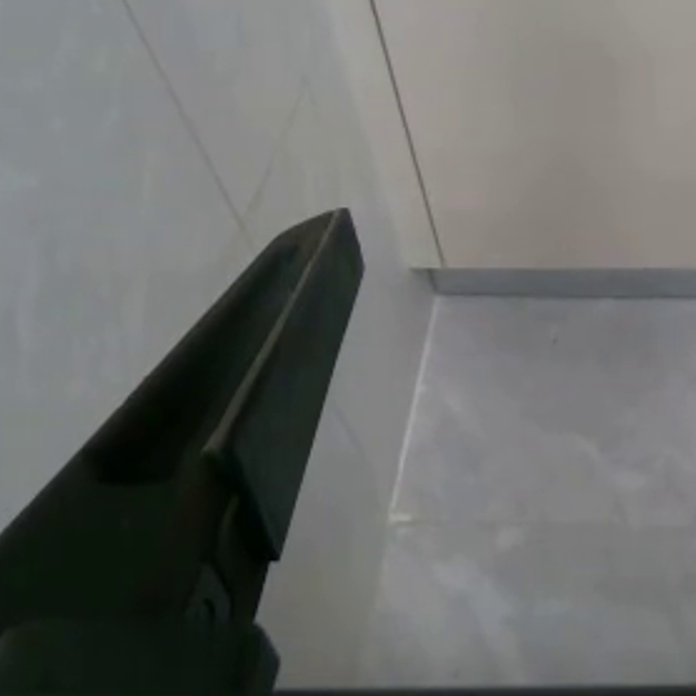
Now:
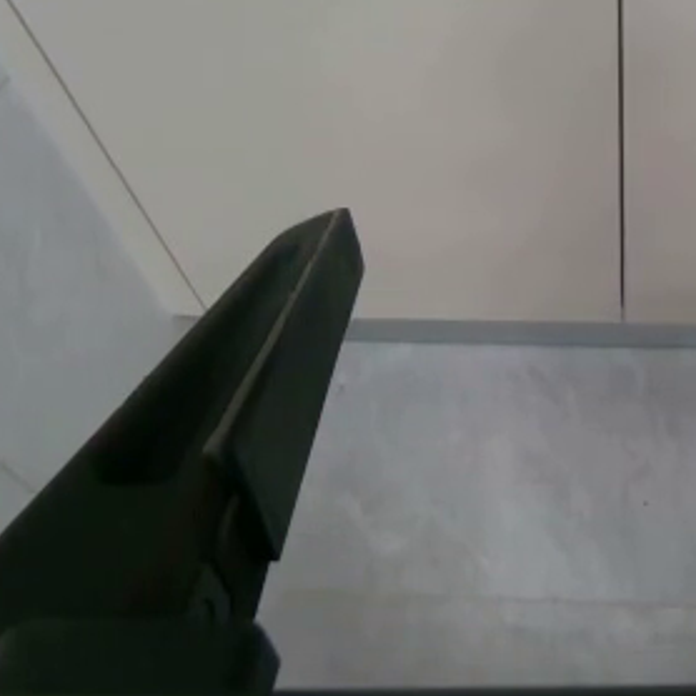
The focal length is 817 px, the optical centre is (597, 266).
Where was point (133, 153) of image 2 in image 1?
[430, 98]
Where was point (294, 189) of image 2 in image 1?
[572, 134]
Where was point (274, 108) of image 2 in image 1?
[580, 53]
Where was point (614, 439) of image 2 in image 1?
out of view
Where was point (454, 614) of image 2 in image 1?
out of view
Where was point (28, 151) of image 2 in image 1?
[342, 93]
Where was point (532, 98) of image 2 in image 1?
out of view
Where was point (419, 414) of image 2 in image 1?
[638, 362]
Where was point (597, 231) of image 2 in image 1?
out of view
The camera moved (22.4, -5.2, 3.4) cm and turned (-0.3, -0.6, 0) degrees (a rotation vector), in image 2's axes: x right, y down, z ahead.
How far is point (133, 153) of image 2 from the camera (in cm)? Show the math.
Match in image 1: (430, 98)
Lens distortion: small
Corrected for the turn = (430, 98) rotated by (0.3, 0.6, 0) degrees = (439, 94)
Shift in x = 439 - 133 = 306 px
Pixels from centre = 439 - 597 = -158 px
Depth = (focal length * move right - pixels from centre * move ahead) / shift = (817 * 22.4 - (-158) * 3.4) / 306 = (18300.8 - (-537.2)) / 306 = 18838 / 306 = 61.6 cm
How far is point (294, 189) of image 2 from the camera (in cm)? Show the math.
Match in image 1: (572, 134)
Lens distortion: small
Corrected for the turn = (572, 134) rotated by (0.3, 0.6, 0) degrees = (581, 130)
Shift in x = 581 - 294 = 287 px
Pixels from centre = 581 - 597 = -16 px
Depth = (focal length * move right - pixels from centre * move ahead) / shift = (817 * 22.4 - (-16) * 3.4) / 287 = (18300.8 - (-54.4)) / 287 = 18355.2 / 287 = 64.0 cm
